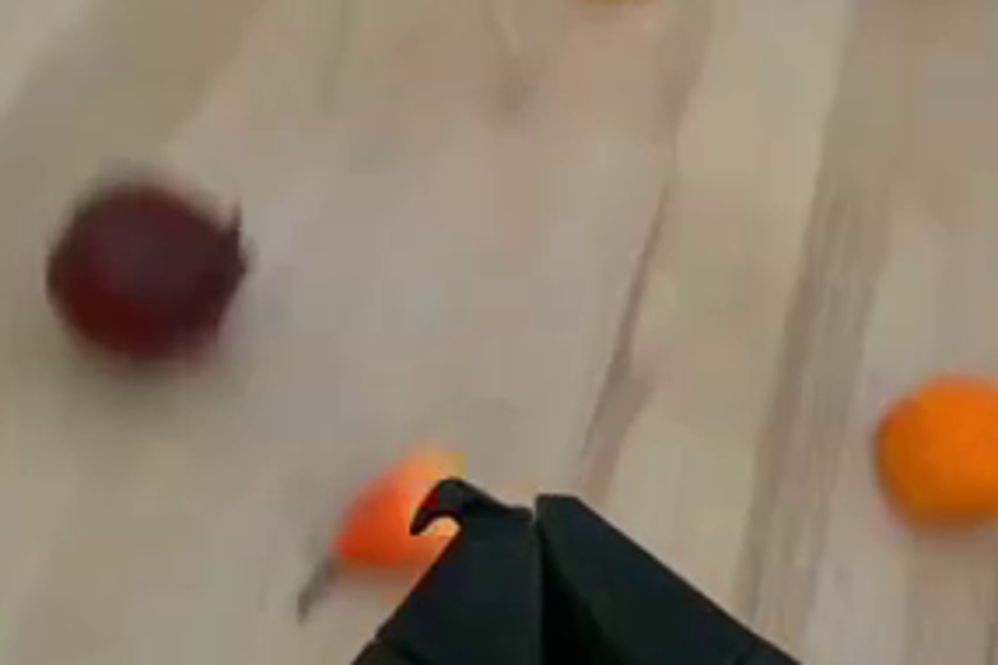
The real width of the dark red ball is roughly 4 cm.
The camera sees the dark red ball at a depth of 26 cm.
